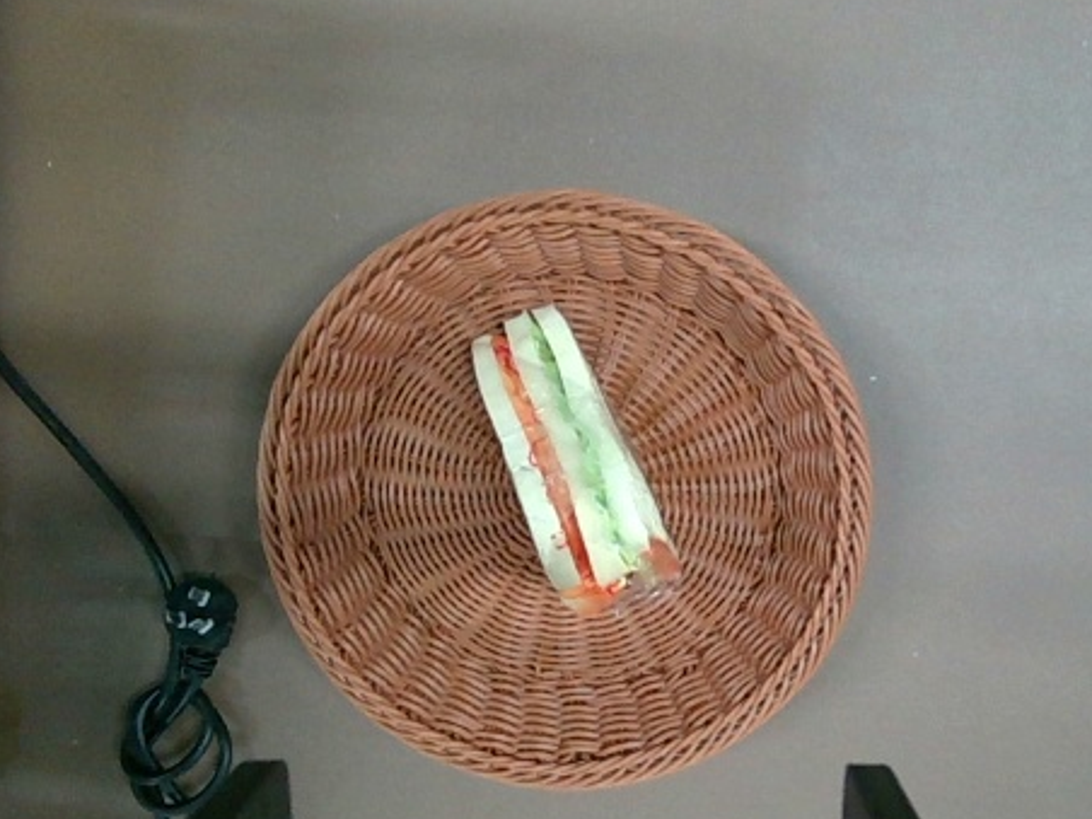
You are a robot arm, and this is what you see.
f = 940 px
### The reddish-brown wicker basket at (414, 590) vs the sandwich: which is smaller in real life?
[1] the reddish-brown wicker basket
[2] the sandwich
2

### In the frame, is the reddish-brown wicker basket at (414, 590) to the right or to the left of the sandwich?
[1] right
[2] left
2

